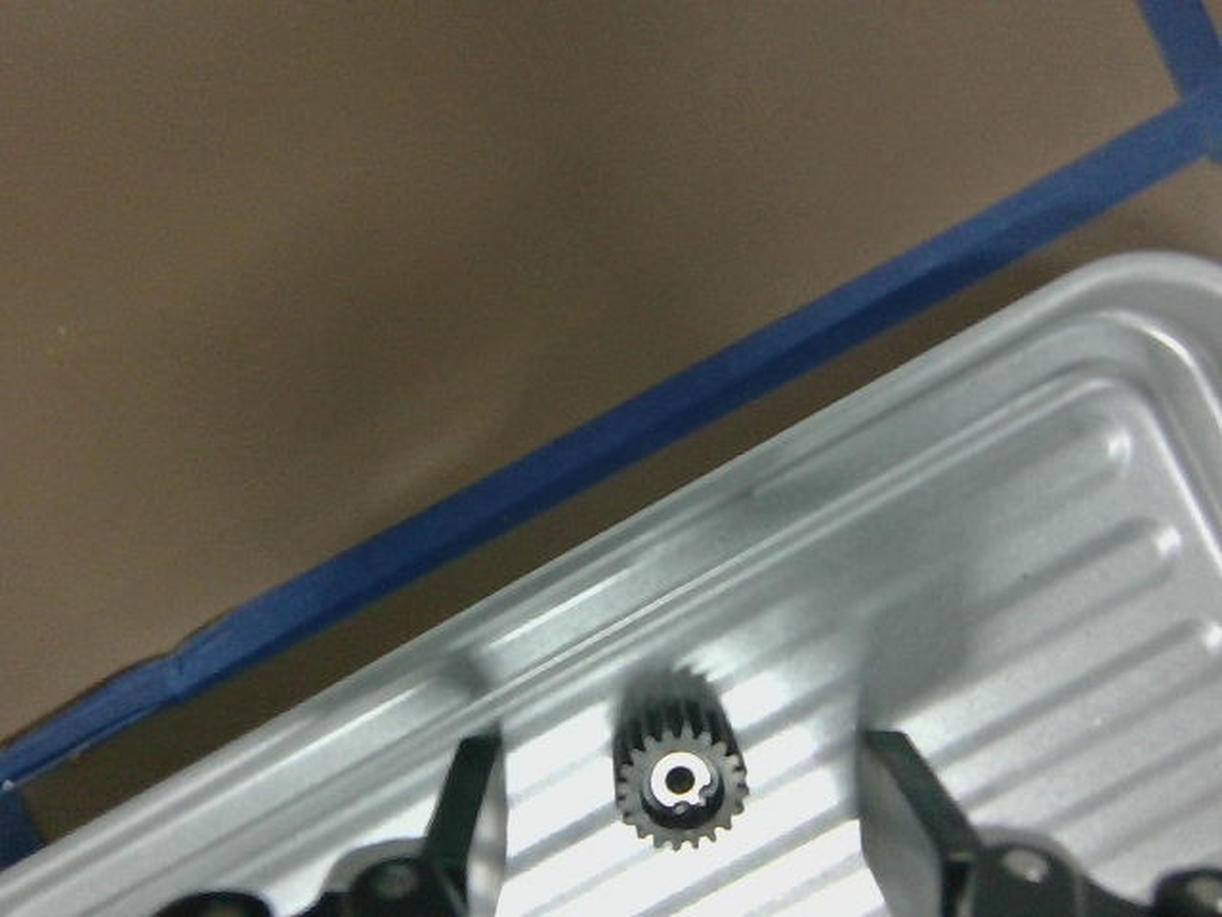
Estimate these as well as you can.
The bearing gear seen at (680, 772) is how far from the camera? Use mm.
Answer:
approx. 146 mm
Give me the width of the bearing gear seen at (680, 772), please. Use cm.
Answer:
approx. 2.0 cm
